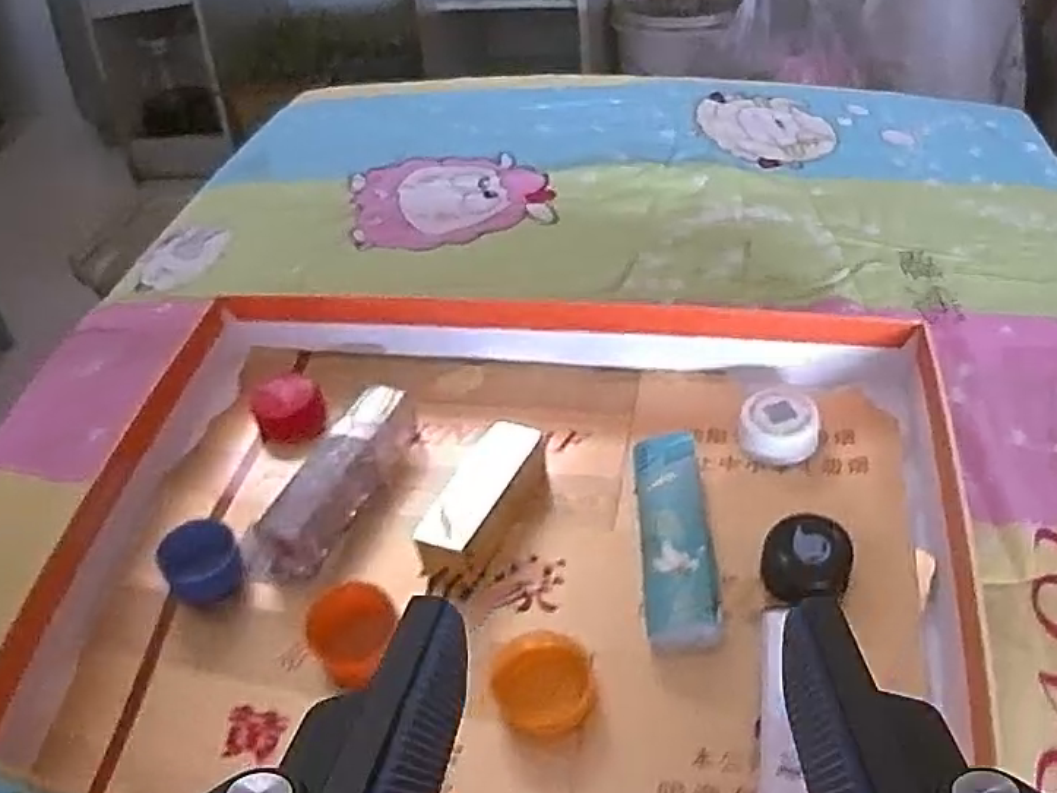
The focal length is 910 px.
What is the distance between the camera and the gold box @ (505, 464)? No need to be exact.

30 centimeters.

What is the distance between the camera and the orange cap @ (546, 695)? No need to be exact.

25 centimeters.

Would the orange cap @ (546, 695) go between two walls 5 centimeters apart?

Yes.

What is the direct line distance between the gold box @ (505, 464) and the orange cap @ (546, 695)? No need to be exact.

8 centimeters.

